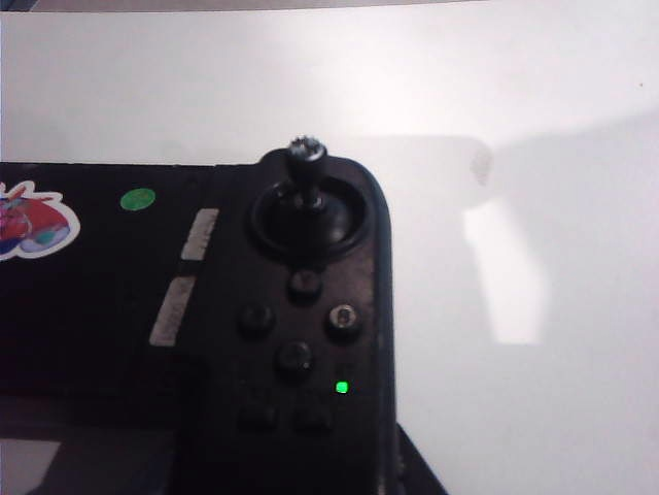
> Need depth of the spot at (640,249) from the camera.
The spot at (640,249) sits about 15.5 centimeters away.
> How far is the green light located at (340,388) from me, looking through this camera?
Roughly 8.7 centimeters.
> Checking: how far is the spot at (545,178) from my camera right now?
About 17.3 centimeters from the camera.
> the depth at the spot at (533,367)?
It's about 13.5 centimeters away.
